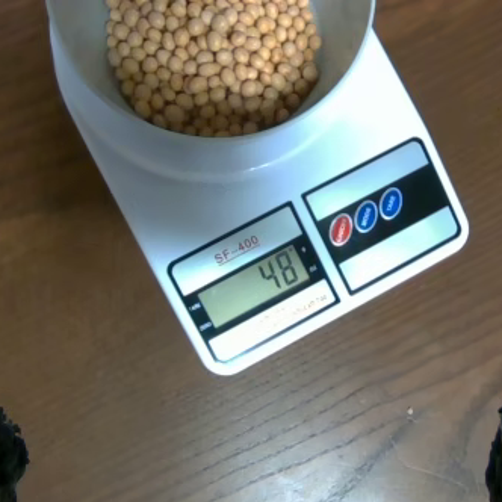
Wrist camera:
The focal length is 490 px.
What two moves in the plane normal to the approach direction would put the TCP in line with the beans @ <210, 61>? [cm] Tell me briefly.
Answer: About 2.0 cm to the left and 6.2 cm up.
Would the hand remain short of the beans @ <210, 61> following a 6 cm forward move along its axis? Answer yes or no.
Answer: yes
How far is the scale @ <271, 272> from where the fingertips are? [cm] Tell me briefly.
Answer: About 14.7 cm from the scale @ <271, 272>.
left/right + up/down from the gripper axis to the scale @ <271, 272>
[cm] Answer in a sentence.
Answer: The sideways and vertical offset from the gripper's axis to the scale @ <271, 272> is 0.6 cm to the right and 3.3 cm down.
